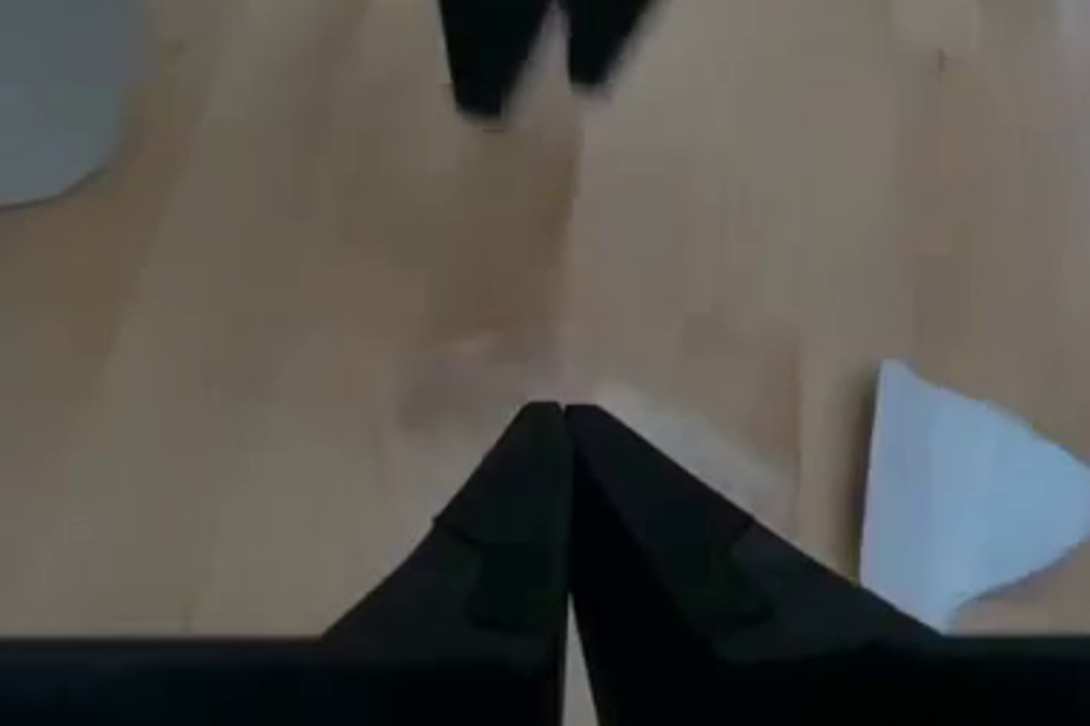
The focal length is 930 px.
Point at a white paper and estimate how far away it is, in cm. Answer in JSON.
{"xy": [982, 497], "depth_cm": 29.6}
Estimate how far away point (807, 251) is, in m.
0.33
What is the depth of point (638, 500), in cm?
7.9
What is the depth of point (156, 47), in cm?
30.7
